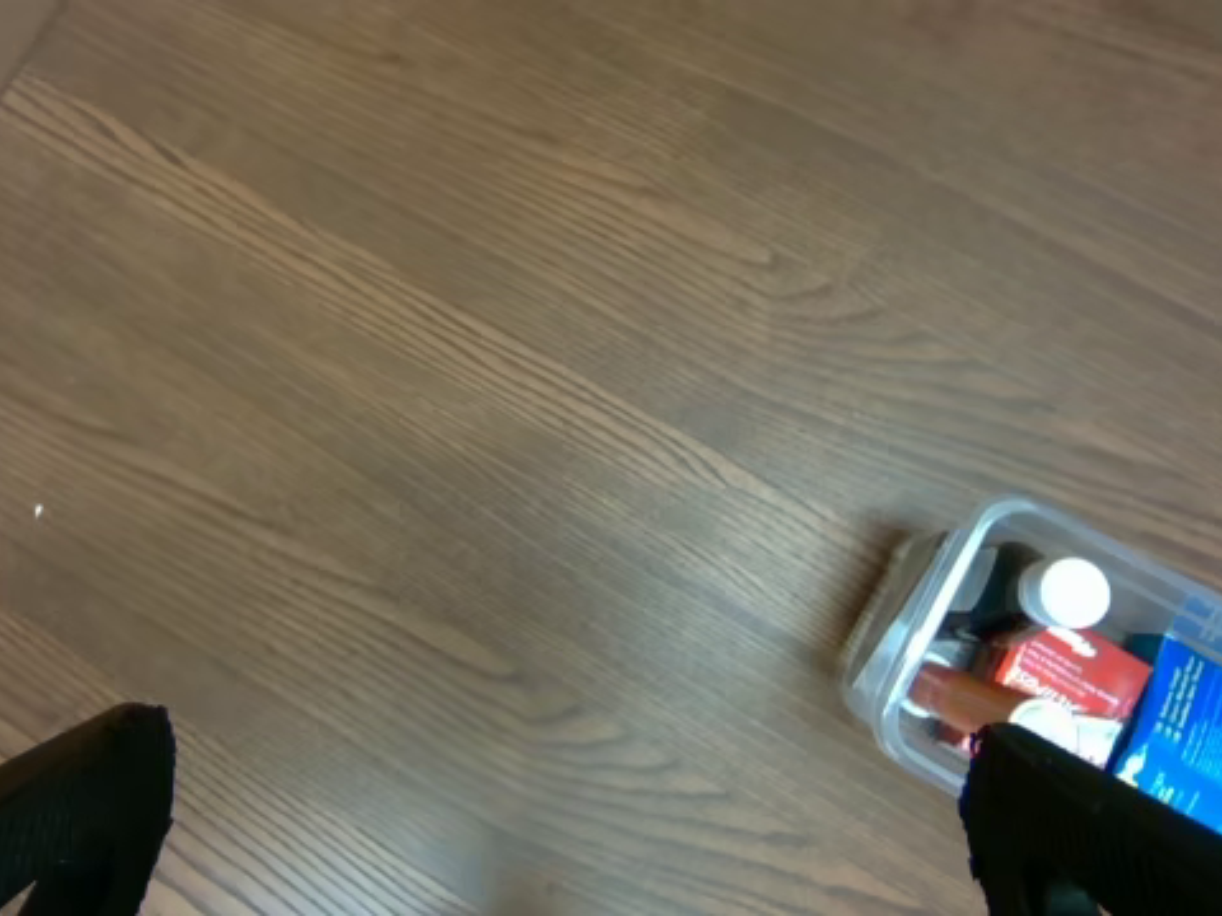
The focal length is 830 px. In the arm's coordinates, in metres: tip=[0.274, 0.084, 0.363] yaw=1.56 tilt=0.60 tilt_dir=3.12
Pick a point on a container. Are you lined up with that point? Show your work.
Container: pixel (1159, 601)
Going straight down, the gripper lands at: (560, 615)
Gap right in the image: about 0.281 m
Gap up in the image: about 0.011 m
Image right, in the arm's axes = (cos(yaw), sin(yaw)) = (cos(1.56), sin(1.56)) = (0.011, 1.000)
Image up, in the arm's axes = (-sin(yaw), cos(yaw)) = (-1.000, 0.011)
Move = gap right * image right + gap up * image up = 0.281 * (0.011, 1.000) + 0.011 * (-1.000, 0.011) = (-0.008, 0.281) m
Goal = tip + move = (0.274, 0.084) + (-0.008, 0.281) = (0.266, 0.365) m
Distance to move = sqrt((-0.008)^2 + 0.281^2) = 0.281 m
Lined up (within 0.02 m)? 0.281 >= 0.02, so no
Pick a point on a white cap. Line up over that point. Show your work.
White cap: pixel (1062, 594)
Going straight down, the gripper lands at: (560, 615)
Gap right in the image: about 0.212 m
Gap up in the image: about 0.015 m
Image right, in the arm's axes = (cos(yaw), sin(yaw)) = (cos(1.56), sin(1.56)) = (0.011, 1.000)
Image up, in the arm's axes = (-sin(yaw), cos(yaw)) = (-1.000, 0.011)
Move = gap right * image right + gap up * image up = 0.212 * (0.011, 1.000) + 0.015 * (-1.000, 0.011) = (-0.013, 0.212) m
Goal = tip + move = (0.274, 0.084) + (-0.013, 0.212) = (0.261, 0.296) m
Distance to move = sqrt((-0.013)^2 + 0.212^2) = 0.212 m
Lined up already (within 0.02 m)? 0.212 >= 0.02, so no
